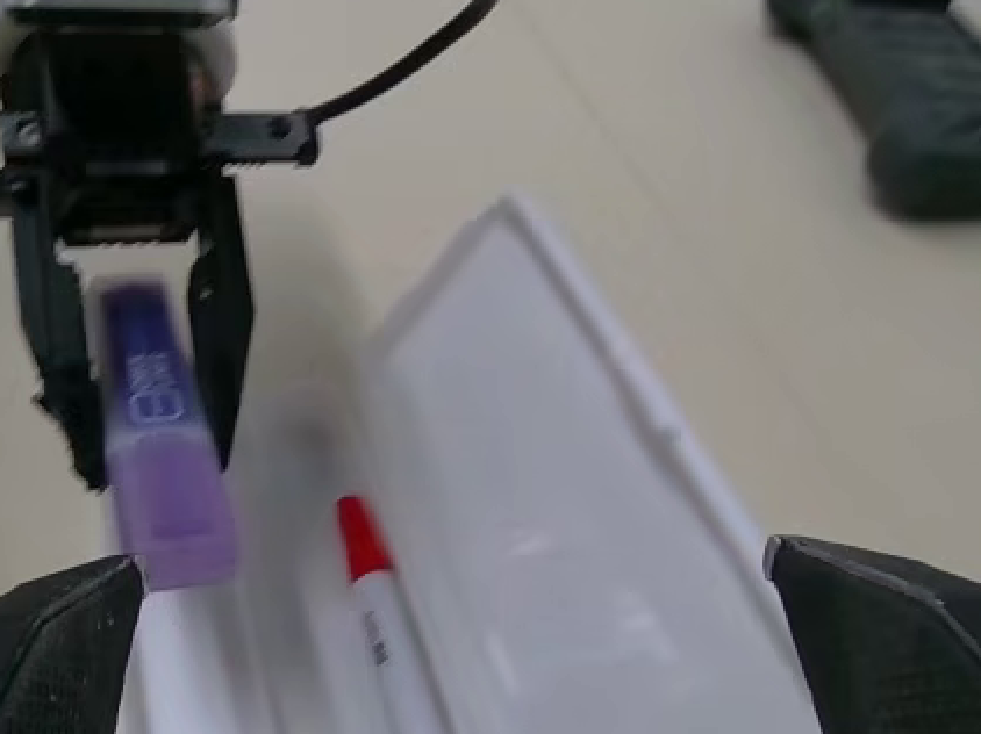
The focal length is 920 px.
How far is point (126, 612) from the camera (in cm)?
9.7
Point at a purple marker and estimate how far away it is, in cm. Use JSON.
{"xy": [175, 516], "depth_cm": 20.7}
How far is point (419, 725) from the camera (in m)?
0.245
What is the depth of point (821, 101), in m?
0.475
